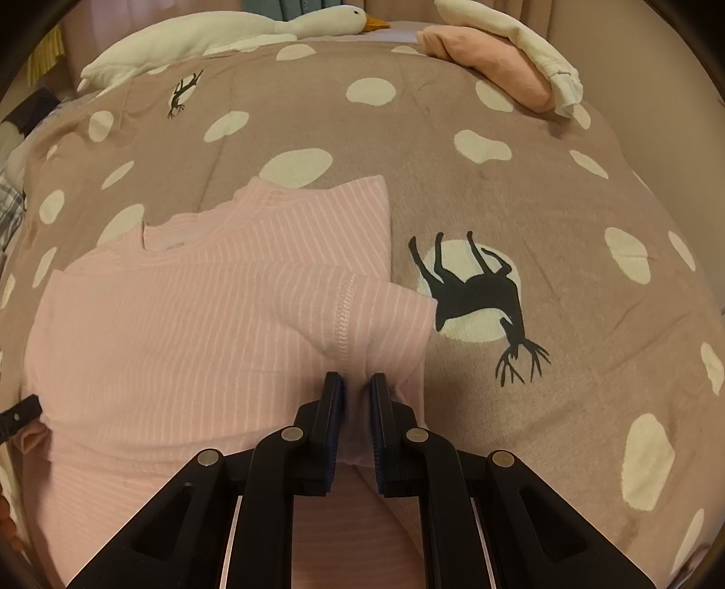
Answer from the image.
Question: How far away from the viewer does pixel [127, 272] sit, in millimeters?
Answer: 163 millimeters

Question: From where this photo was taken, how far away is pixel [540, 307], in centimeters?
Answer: 14.5 centimeters

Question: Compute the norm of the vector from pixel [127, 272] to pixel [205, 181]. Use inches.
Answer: 4.6 inches

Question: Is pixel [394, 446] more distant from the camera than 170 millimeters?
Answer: no

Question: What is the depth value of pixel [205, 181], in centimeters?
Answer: 22.2 centimeters

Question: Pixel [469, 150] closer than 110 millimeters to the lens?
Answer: no

